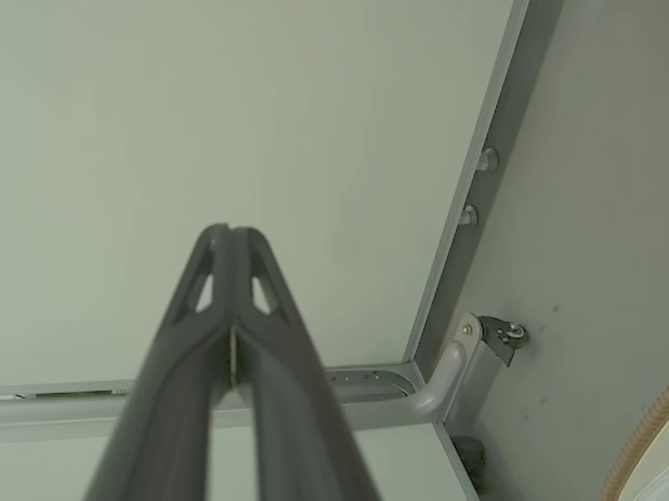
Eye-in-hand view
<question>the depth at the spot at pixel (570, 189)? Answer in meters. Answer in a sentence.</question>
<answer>The spot at pixel (570, 189) sits about 0.741 m away.</answer>
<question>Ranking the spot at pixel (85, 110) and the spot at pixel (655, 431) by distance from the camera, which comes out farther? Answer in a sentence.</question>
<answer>The spot at pixel (85, 110) is farther.</answer>
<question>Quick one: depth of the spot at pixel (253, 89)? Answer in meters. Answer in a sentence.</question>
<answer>That's 0.658 m.</answer>
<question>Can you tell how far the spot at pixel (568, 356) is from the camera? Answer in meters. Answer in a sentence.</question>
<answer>It's about 0.771 m away.</answer>
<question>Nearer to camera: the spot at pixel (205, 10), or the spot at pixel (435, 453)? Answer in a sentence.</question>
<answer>The spot at pixel (205, 10) sits closer.</answer>
